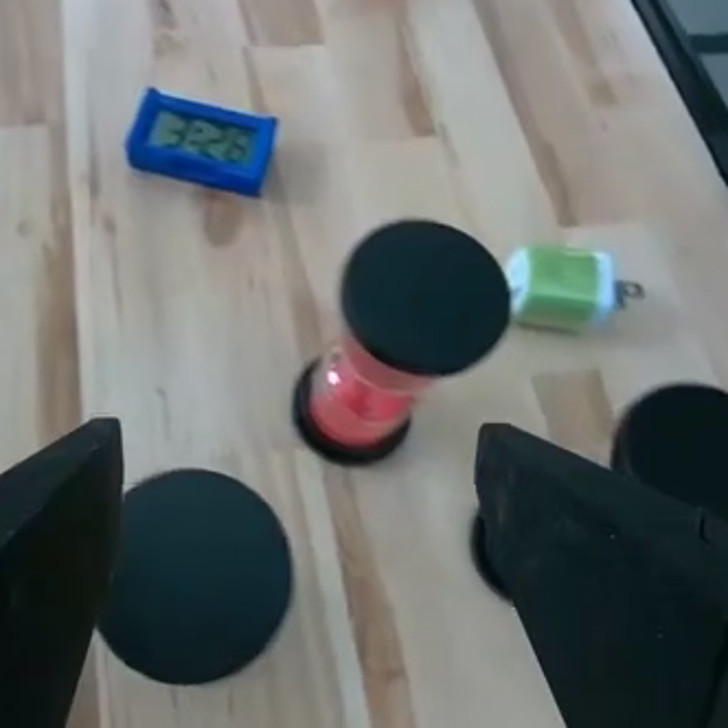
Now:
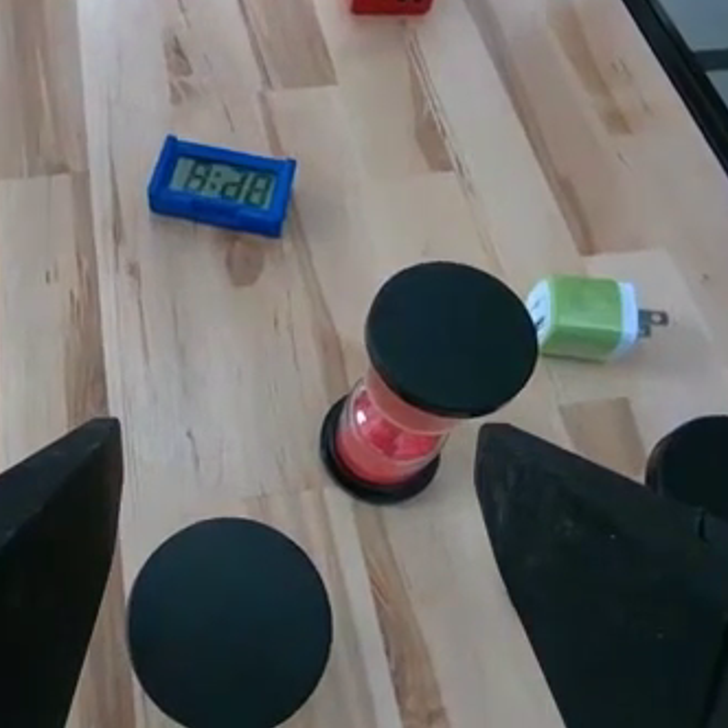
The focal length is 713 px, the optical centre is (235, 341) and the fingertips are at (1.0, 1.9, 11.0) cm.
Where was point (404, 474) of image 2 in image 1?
[375, 436]
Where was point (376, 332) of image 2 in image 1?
[351, 292]
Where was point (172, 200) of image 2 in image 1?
[151, 155]
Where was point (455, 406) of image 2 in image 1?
[427, 365]
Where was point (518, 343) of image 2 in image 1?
[492, 304]
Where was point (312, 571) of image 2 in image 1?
[280, 534]
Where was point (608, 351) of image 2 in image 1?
[582, 322]
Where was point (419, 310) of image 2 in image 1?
[397, 271]
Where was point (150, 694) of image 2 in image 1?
[110, 643]
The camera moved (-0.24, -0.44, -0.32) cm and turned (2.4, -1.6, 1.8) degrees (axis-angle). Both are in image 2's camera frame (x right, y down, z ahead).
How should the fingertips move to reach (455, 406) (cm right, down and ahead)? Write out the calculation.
Match in image 1: (427, 365)
Lens distortion: small
With the camera's turn undone = (427, 365) rotated by (-2.4, 1.6, -1.8) degrees = (450, 389)
Parallax in y = 389 − 406 = -17 px
Pixels from centre = 389 − 341 = 48 px
Depth = (focal length × move down − pixels from centre × move ahead) ÷ parallax = (713 × (-0.44) − 48 × (-0.32)) ÷ (-17) = (-313.72 − (-15.36)) ÷ (-17) = -298.36 ÷ (-17) = 17.6 cm
Right of the camera = (x − centre x) × depth ÷ focal length = (455 − 235) × 17.6 ÷ 713 = 5.4 cm
Down from the camera = (y − centre y) × depth ÷ focal length = (406 − 341) × 17.6 ÷ 713 = 1.6 cm
From the fingertips = (right, down, depth) − fingertips = (5.4, 1.6, 17.6) − (1.0, 1.9, 11.0) = (4.4, -0.3, 6.6) cm
If I closed now, would that point be between the fingertips? no
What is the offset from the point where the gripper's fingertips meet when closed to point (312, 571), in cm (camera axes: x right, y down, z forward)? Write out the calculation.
Match in image 1: (280, 534)
Lens distortion: small
With the camera's turn undone = (280, 534) rotated by (-2.4, 1.6, -1.8) degrees = (307, 565)
Parallax in y = 565 − 571 = -6 px, too small to triangulate
Estimated depth ≈ 16.2 cm
Right of the camera = (x − centre x) × depth ÷ focal length = (312 − 235) × 16.2 ÷ 713 = 1.7 cm
Down from the camera = (y − centre y) × depth ÷ focal length = (571 − 341) × 16.2 ÷ 713 = 5.2 cm
From the fingertips = (right, down, depth) − fingertips = (1.7, 5.2, 16.2) − (1.0, 1.9, 11.0) = (0.7, 3.3, 5.2) cm
If I closed now, would that point be between the fingertips? no
